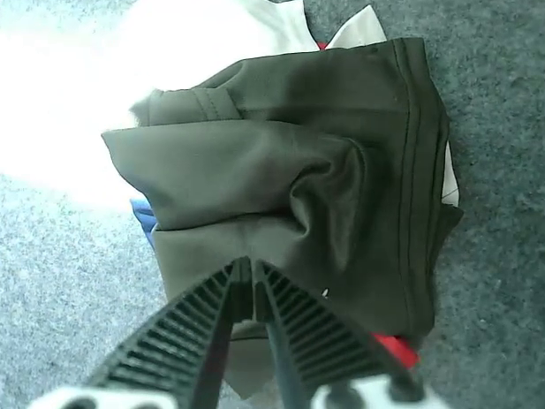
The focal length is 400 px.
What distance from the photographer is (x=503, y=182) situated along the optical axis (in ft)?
0.901

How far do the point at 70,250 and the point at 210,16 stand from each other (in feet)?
0.720

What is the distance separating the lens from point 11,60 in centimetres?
36.1

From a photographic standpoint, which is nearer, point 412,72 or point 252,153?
point 252,153

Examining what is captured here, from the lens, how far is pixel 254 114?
226mm

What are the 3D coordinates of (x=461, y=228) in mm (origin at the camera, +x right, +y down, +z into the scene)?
(131, 17, 277)

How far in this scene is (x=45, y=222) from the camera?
34.2 cm

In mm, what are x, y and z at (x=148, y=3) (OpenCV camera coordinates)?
(-96, -156, 311)

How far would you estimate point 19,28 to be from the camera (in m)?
0.362

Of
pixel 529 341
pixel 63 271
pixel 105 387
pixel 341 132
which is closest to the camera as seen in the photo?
pixel 105 387

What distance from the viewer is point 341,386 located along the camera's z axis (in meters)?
0.078

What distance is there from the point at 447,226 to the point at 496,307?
0.071 m

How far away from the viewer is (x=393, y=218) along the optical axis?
9.85 inches

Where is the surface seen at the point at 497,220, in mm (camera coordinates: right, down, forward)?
(154, 11, 274)

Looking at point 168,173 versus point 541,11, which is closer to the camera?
point 168,173

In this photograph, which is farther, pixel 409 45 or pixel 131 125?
pixel 409 45

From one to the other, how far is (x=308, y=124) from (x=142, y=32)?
19.2cm

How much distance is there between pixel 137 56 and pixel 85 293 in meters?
0.202

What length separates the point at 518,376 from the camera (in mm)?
263

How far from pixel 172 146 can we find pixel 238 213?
0.051 m

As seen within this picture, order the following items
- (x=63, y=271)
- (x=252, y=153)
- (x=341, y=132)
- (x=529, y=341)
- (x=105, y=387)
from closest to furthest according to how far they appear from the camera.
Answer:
(x=105, y=387), (x=252, y=153), (x=341, y=132), (x=529, y=341), (x=63, y=271)

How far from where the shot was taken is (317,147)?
0.676 ft

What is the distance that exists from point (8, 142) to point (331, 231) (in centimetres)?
30.4
